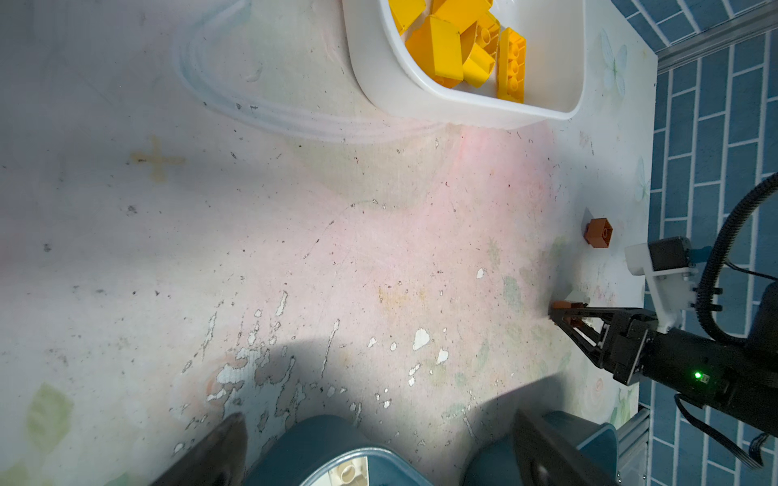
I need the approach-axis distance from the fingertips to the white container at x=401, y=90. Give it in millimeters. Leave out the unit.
151
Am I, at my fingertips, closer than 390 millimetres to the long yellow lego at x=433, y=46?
Yes.
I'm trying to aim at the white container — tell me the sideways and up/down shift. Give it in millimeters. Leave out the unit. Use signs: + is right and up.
[17, 104]
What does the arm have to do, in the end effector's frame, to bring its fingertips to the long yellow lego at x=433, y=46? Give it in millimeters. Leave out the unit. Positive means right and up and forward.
[45, 135, 197]
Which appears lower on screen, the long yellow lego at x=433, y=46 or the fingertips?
The fingertips.
